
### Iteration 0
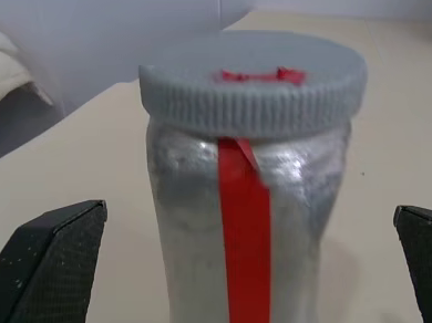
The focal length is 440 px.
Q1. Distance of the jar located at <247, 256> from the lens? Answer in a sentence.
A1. I'd estimate 0.089 m.


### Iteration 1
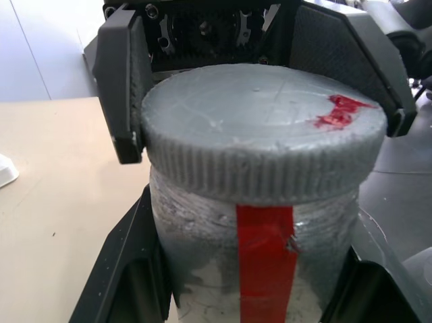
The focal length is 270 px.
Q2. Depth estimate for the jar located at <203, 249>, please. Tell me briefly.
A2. Looks like 0.056 m.

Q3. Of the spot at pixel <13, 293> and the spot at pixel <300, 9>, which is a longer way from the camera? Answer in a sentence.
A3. I think the spot at pixel <13, 293>.


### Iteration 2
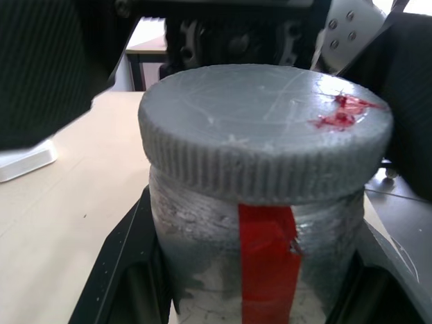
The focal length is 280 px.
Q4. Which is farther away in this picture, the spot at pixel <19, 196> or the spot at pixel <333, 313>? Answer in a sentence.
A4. The spot at pixel <19, 196> is further away.


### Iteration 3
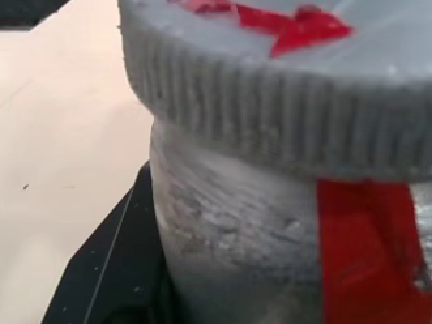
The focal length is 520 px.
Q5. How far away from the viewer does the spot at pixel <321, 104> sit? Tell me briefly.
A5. Depth: 0.049 m.

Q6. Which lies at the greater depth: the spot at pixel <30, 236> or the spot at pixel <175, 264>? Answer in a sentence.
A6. That would be the spot at pixel <30, 236>.


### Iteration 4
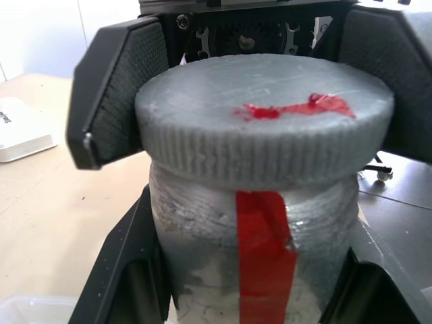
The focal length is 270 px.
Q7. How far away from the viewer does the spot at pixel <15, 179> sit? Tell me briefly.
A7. Looks like 0.329 m.

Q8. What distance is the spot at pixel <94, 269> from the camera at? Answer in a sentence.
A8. Its depth is about 0.059 m.

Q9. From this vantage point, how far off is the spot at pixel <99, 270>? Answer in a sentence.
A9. The depth is 0.058 m.

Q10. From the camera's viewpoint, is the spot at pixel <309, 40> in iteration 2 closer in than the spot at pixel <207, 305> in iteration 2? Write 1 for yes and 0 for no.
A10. 0

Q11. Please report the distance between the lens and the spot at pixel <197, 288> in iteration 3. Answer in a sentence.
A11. It's roughly 0.062 m from the lens.

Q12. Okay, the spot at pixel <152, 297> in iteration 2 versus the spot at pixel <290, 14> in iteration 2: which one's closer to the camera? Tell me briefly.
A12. Going with the spot at pixel <152, 297> in iteration 2.

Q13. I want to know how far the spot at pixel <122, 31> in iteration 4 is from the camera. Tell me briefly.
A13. Depth: 0.060 m.

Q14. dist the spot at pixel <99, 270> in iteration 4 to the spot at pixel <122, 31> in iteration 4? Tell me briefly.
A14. Estimated: 0.054 m.

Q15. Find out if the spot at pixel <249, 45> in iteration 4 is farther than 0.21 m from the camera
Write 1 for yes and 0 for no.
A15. 0

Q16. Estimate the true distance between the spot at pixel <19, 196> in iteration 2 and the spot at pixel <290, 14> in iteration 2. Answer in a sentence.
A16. That's roughly 0.373 m.

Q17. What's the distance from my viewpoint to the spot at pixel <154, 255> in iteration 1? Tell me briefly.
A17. Close to 0.060 m.

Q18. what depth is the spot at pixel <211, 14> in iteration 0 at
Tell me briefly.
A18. Close to 0.757 m.

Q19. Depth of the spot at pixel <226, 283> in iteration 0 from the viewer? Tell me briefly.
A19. 0.094 m.

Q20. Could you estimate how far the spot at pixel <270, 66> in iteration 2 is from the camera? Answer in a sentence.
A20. I'd say 0.074 m.

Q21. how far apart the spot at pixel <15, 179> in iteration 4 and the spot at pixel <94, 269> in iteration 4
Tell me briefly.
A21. Roughly 0.349 m in a straight line.

